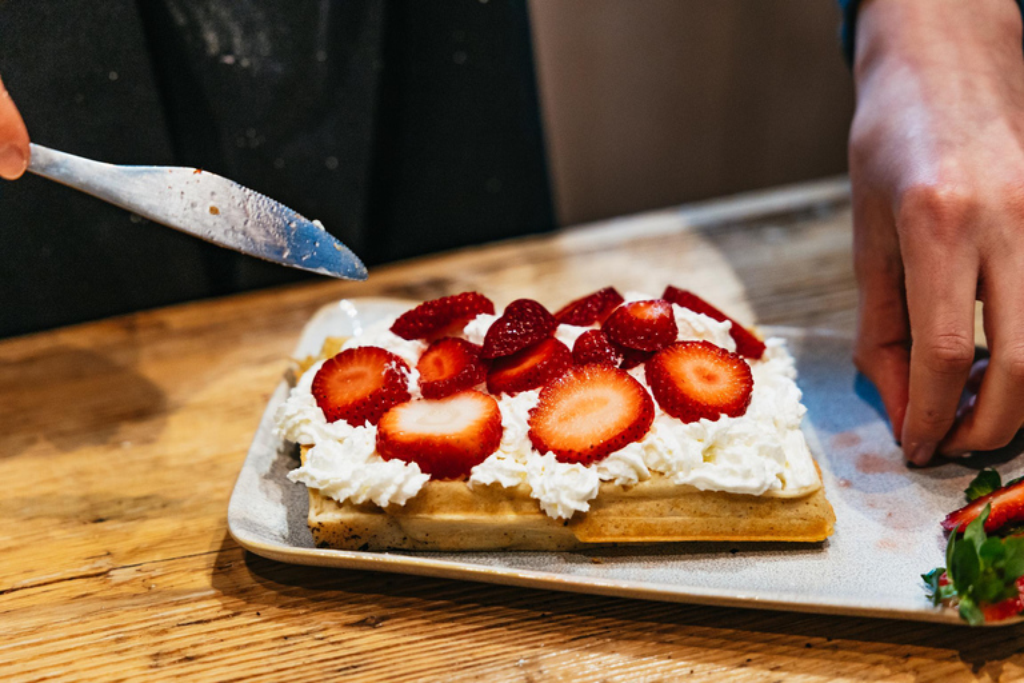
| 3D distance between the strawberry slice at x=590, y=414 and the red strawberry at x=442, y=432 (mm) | 46 |
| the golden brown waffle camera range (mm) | 349 |
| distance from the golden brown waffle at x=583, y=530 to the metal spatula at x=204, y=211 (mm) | 153 |
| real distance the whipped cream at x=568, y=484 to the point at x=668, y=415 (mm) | 43 |
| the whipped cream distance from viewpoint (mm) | 339 |
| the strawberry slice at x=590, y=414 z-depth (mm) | 351 |
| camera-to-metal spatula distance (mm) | 353 |
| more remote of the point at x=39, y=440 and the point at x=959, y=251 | point at x=39, y=440 |
